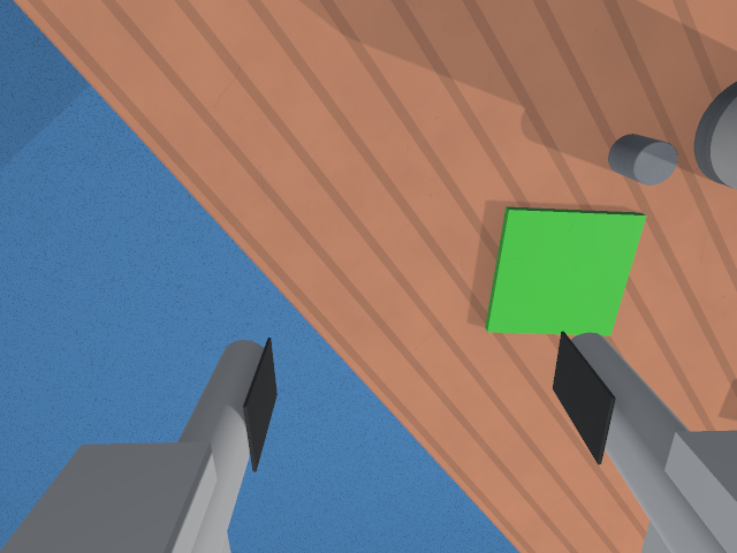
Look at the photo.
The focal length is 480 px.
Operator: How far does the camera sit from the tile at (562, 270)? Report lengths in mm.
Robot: 318 millimeters
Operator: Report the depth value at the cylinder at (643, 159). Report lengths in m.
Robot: 0.266 meters
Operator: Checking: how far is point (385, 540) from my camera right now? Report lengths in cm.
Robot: 168.1 centimeters
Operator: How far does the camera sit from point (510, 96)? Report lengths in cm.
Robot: 27.9 centimeters
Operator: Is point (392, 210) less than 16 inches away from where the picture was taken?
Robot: yes
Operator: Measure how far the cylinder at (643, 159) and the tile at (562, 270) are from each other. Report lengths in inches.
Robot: 3.3 inches
